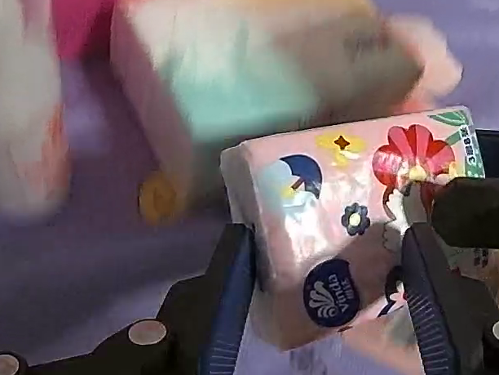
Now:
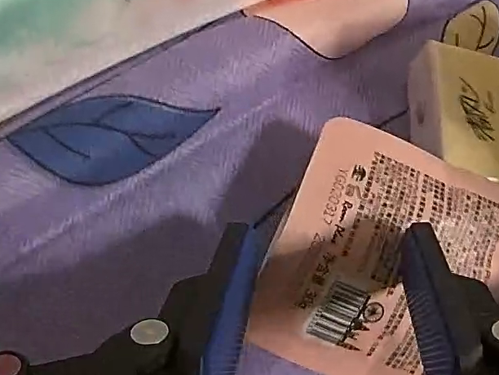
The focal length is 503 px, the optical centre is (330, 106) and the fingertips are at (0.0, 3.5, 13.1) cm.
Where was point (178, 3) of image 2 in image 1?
[320, 140]
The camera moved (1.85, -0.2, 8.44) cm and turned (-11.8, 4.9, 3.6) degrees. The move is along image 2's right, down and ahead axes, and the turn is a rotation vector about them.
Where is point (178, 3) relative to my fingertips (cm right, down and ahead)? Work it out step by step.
In image 1: (320, 140)
Lens distortion: small
With the camera's turn undone = (320, 140) rotated by (11.8, -4.9, -3.6) degrees = (275, 38)
Shift in x = 275 - 178 = 97 px
Pixels from centre = 275 - 330 = -55 px
Depth = (focal length * move right - pixels from centre * move ahead) / shift = (503 * 1.85 - (-55) * 8.44) / 97 = (930.55 - (-464.2)) / 97 = 1394.75 / 97 = 14.4 cm
Right of the camera: about -4.6 cm
Down from the camera: about -3.1 cm
Offset = (right, down, depth) - fingertips = (-4.6, -3.1, 14.4) - (0.0, 3.5, 13.1) = (-4.6, -6.6, 1.3) cm
Would the fingertips close on that exact spot? no
